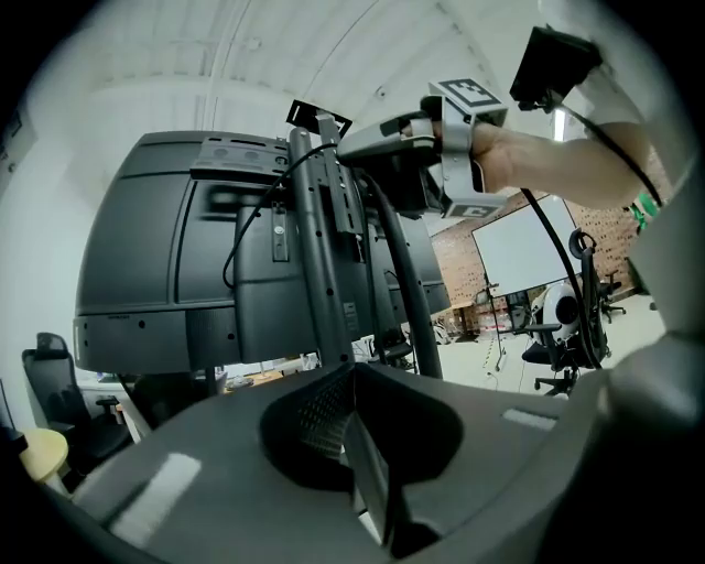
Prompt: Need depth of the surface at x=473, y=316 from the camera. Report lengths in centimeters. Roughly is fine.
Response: 288

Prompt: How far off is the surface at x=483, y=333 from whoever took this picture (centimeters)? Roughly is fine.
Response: 263

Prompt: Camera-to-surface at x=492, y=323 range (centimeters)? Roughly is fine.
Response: 238

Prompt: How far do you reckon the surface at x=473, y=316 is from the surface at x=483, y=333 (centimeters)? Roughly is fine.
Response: 39

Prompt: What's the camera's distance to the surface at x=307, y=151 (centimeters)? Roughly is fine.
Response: 29

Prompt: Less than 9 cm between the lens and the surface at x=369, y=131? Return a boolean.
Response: False

